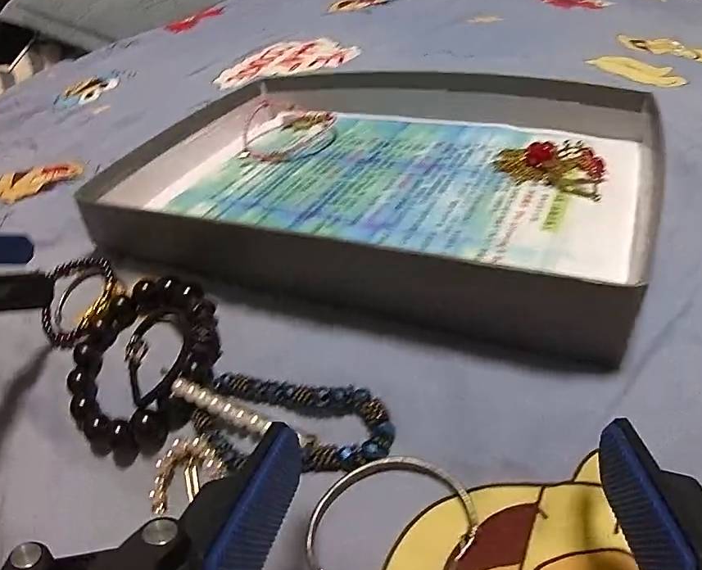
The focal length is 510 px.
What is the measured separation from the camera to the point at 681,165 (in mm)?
240

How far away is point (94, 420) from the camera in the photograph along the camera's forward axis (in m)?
0.184

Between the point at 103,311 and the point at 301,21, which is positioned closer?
the point at 103,311

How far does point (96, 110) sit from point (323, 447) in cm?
54.7

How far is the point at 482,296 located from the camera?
0.154 metres

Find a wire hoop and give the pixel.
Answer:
(395,537)

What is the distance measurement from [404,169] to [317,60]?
0.295 metres

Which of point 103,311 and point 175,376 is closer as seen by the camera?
point 175,376

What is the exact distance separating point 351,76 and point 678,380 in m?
0.296

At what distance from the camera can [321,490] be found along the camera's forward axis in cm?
14.8

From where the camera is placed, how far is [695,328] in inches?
5.92

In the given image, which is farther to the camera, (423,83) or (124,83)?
(124,83)

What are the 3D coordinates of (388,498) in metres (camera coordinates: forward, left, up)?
(0.140, -0.010, -0.063)

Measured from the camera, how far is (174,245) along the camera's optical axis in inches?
8.94

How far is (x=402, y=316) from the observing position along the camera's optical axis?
179mm

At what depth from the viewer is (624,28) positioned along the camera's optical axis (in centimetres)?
51.2

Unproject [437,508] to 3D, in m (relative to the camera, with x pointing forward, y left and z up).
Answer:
(0.134, -0.023, -0.064)

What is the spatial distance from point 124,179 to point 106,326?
11.8cm
